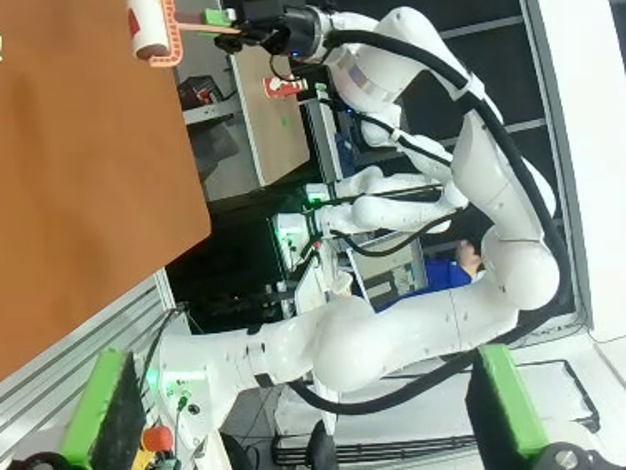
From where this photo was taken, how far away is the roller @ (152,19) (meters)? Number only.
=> 0.69
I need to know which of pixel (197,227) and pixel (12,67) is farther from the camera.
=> pixel (197,227)
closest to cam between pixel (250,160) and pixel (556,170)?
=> pixel (250,160)
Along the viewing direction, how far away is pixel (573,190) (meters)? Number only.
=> 3.67
